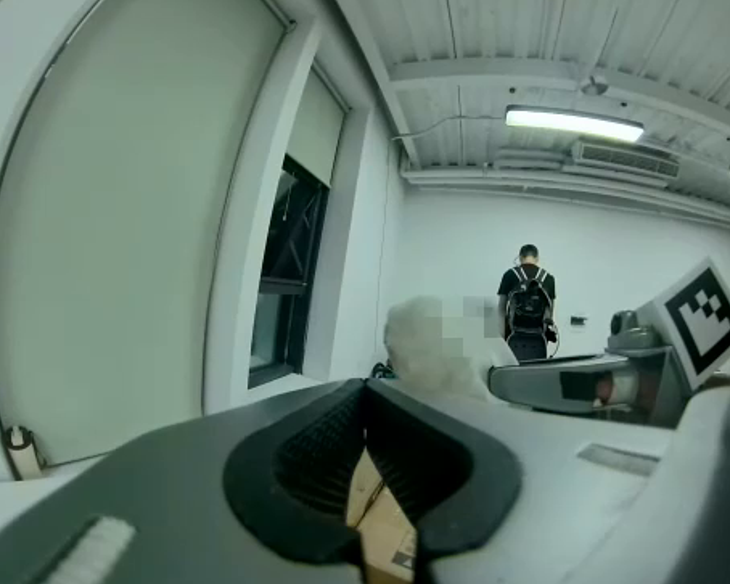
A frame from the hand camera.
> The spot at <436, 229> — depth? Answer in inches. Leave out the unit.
113.5
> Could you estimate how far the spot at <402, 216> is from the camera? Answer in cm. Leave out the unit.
295.0
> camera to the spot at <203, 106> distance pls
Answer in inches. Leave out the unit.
27.4
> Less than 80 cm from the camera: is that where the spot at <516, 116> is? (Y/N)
N
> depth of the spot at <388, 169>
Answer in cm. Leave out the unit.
222.5
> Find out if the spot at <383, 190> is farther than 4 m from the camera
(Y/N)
N
